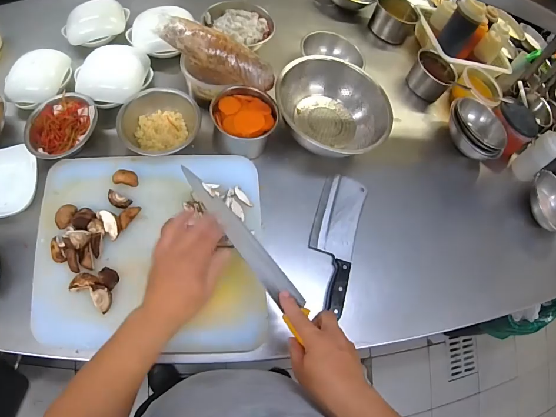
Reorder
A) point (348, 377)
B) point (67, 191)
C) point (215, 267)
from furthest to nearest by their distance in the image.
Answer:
point (67, 191) > point (215, 267) > point (348, 377)

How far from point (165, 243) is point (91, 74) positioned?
43.7 centimetres

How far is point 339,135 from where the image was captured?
735mm

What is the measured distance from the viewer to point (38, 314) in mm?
496

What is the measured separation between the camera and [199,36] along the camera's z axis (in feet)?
2.028

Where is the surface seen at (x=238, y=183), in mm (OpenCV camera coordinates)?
(-68, -44, 631)

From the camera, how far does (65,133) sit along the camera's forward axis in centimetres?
61.1

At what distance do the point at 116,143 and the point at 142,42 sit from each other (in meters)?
0.235

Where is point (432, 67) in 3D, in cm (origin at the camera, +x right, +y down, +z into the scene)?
(44.0, -38.0, 88.9)

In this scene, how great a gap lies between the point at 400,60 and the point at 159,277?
3.020ft

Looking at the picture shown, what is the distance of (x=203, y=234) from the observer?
456mm

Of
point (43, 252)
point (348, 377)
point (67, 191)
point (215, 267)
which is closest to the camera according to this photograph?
point (348, 377)

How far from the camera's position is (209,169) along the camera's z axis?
0.634 m

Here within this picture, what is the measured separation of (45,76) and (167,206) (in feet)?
1.347

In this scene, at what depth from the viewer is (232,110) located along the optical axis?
2.137 ft

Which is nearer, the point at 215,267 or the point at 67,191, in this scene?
the point at 215,267

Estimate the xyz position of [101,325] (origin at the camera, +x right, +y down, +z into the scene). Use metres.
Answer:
(-0.277, 0.191, 0.509)

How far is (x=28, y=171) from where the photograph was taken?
0.564 m

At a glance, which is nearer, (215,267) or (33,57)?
(215,267)

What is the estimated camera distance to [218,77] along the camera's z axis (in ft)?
2.160

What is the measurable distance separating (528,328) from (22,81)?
1.787 metres

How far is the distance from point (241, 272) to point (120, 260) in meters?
0.199
